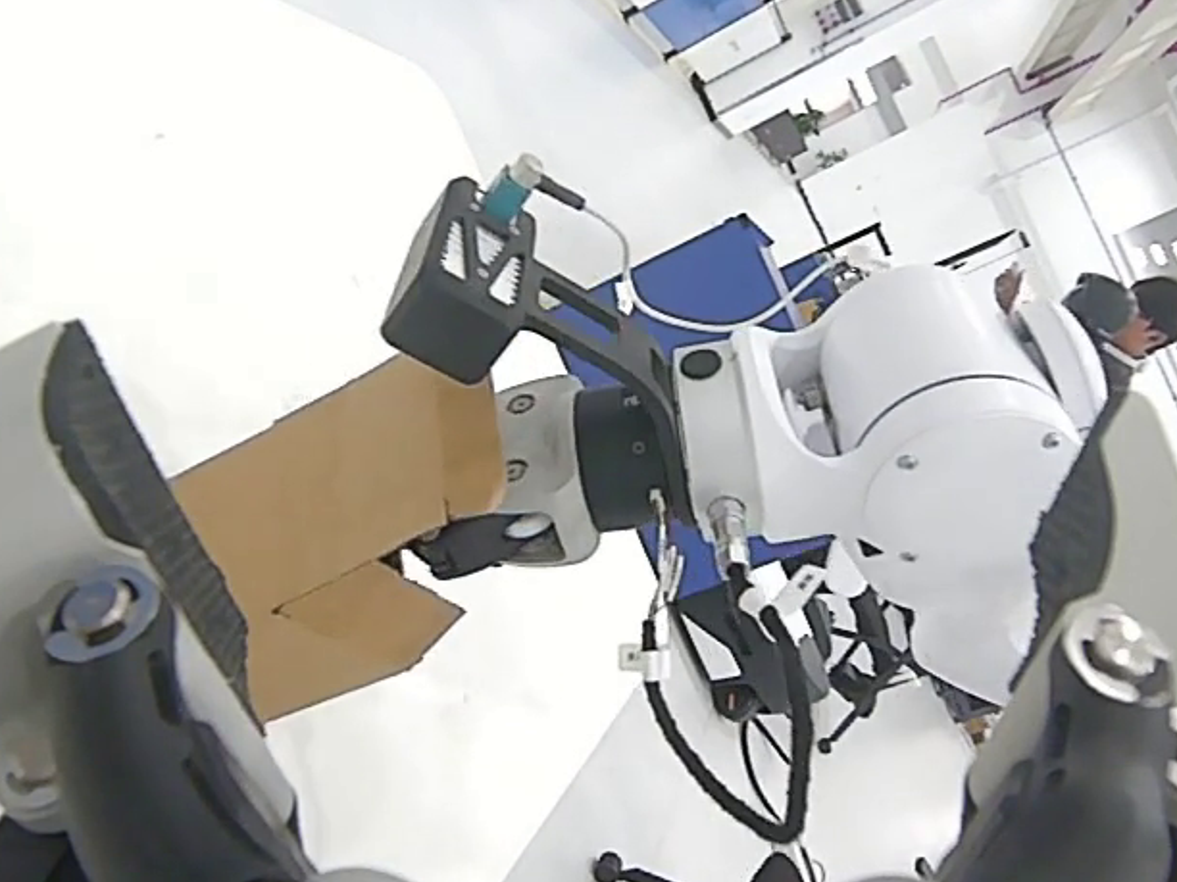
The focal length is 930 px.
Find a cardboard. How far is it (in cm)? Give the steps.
Pixel: (302, 514)
Endpoints: (318, 401), (416, 662)
Size in the image = sqrt((416 - 318)^2 + (662 - 401)^2) = 279 px
True size: about 10.9 cm
Depth = focal length * true size / size in the image = 930 * 10.9 / 279 = 36.3 cm
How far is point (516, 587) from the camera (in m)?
0.64
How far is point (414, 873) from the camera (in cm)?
43.7
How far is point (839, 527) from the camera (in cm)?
32.2
